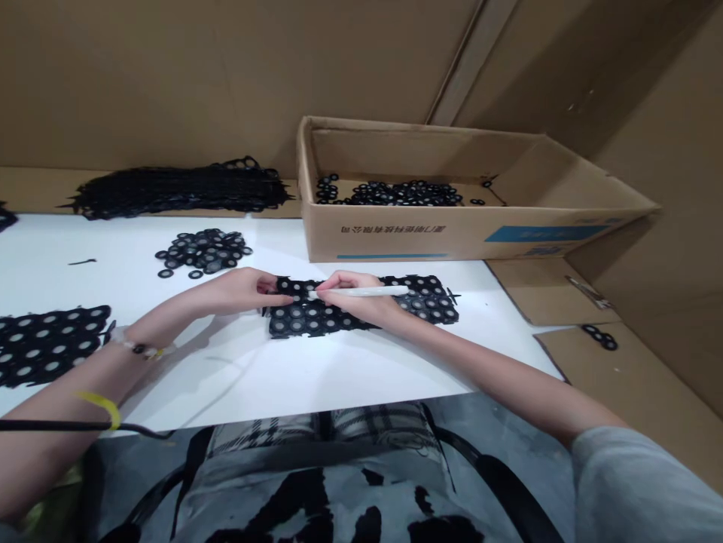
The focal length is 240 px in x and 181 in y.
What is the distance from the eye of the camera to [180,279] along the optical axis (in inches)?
12.55

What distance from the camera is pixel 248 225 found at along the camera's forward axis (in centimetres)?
41.2

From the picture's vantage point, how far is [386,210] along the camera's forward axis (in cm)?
28.7

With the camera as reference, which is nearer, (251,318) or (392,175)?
(251,318)

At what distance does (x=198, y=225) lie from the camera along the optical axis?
1.273ft

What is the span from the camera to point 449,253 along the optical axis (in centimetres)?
40.4

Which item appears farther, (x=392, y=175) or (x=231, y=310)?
(x=392, y=175)

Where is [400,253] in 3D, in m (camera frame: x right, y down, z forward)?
(0.060, -0.039, 0.381)

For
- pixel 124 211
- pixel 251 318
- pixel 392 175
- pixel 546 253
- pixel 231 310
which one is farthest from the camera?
pixel 392 175

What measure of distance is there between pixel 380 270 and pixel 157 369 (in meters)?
0.330

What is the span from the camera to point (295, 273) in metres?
0.362

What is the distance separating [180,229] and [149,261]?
3.49 inches

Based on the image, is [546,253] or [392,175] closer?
[546,253]

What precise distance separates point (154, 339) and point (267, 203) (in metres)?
0.357

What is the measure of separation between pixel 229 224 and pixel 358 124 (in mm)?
324

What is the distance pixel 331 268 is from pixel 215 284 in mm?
185

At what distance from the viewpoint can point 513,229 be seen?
13.92 inches

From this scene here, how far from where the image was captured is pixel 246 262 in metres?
0.360

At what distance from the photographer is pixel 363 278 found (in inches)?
11.61

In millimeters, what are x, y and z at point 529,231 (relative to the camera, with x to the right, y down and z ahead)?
(242, -78, 362)

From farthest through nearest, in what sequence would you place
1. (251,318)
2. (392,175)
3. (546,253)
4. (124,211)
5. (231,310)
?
1. (392,175)
2. (546,253)
3. (124,211)
4. (251,318)
5. (231,310)

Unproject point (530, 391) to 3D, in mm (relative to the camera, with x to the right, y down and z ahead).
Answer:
(168, 159, 252)

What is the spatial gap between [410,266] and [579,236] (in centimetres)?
26.7
